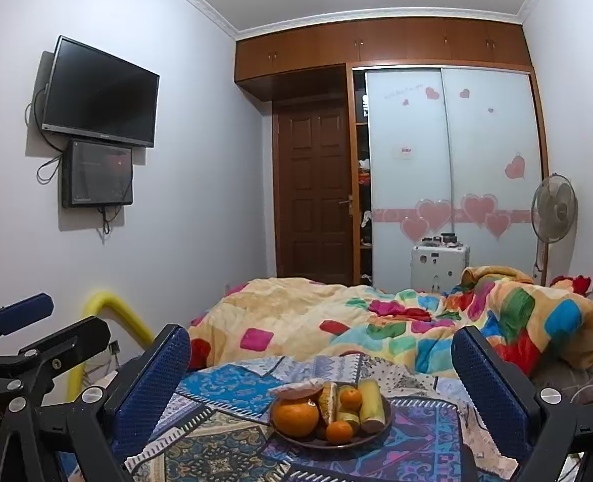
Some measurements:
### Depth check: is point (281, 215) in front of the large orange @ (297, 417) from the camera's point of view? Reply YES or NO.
NO

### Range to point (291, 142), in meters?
About 3.072 meters

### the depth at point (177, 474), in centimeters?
About 30.0 centimeters

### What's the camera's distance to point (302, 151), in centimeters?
About 303.8 centimeters

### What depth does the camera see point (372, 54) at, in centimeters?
About 210.8 centimeters

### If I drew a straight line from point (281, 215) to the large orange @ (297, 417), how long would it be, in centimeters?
About 284.8 centimeters

